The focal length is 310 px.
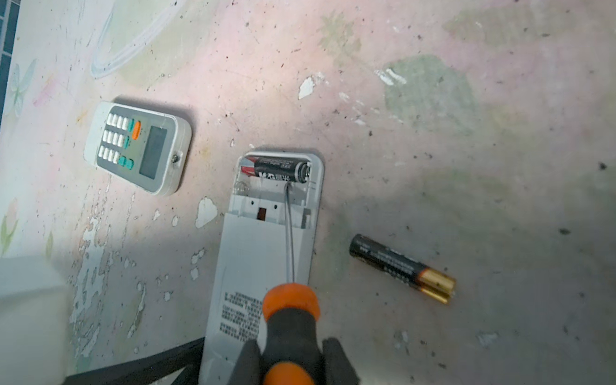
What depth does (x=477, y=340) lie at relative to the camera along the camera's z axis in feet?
0.412

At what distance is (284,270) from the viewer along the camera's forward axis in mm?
159

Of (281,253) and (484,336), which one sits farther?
(281,253)

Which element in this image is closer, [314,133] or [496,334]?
[496,334]

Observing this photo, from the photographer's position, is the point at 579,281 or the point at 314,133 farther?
the point at 314,133

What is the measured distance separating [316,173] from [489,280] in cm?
8.5

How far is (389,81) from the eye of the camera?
0.155 m

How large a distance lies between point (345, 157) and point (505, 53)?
3.07 inches

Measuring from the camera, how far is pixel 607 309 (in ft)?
0.357

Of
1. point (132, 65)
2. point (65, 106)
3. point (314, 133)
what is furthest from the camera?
point (65, 106)

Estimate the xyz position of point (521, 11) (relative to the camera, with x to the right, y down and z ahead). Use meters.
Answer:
(0.086, -0.069, 0.131)

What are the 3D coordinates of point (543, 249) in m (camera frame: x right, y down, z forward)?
(0.083, 0.019, 0.119)

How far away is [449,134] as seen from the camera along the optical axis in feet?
0.454

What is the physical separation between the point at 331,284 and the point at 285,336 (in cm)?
7.9

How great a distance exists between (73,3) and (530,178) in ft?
1.732

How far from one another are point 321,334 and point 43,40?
0.551 metres

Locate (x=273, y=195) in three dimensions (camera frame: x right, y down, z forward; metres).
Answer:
(-0.019, 0.002, 0.171)

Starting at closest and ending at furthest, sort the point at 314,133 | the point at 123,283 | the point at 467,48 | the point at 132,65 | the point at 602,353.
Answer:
the point at 602,353, the point at 467,48, the point at 314,133, the point at 123,283, the point at 132,65

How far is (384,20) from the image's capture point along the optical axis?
0.160m

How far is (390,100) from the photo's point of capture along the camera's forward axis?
0.153 metres

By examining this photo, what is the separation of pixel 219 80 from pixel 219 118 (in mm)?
27

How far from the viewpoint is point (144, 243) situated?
0.239 m

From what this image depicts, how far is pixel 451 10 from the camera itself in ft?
0.473
